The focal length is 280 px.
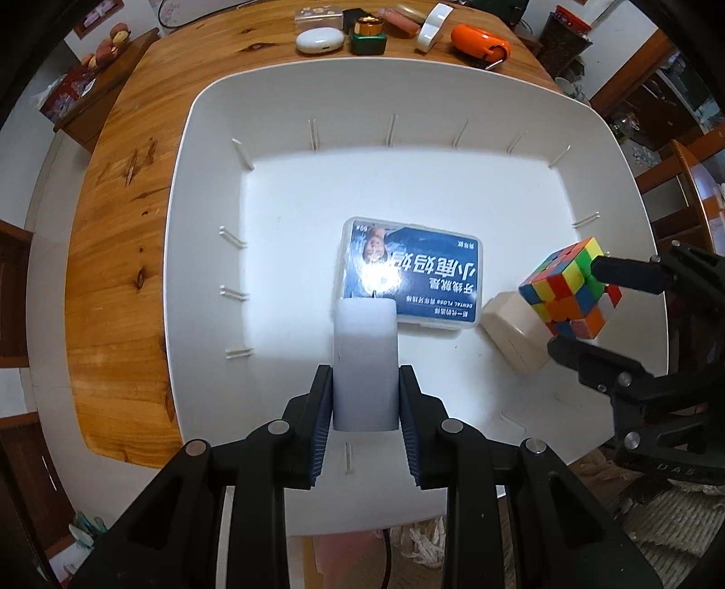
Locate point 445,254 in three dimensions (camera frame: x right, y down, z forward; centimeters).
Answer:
(4.8, -2.9, 15.7)

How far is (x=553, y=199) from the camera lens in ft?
0.672

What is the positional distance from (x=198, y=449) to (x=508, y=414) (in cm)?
20.3

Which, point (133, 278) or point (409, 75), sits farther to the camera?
point (133, 278)

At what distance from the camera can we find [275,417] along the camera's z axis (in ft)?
0.558

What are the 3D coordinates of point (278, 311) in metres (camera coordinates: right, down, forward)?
(-0.056, 0.006, 0.178)

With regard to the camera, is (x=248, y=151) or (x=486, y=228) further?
(x=486, y=228)

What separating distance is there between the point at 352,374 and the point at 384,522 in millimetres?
70

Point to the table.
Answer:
(113, 204)

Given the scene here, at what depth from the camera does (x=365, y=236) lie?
6.10 inches

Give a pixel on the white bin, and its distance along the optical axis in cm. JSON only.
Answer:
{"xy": [212, 135], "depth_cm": 12.9}

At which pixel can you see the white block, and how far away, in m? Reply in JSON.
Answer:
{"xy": [364, 357], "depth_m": 0.103}

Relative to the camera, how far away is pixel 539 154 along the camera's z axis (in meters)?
0.202

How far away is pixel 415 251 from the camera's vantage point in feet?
0.510

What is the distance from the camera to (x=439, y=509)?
0.313 feet

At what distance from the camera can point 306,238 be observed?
0.607 feet

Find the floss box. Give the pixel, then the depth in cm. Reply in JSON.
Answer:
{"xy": [410, 276], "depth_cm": 15.4}

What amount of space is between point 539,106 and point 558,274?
134mm

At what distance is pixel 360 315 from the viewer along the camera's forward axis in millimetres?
110

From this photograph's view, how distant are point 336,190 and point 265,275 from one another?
0.079m
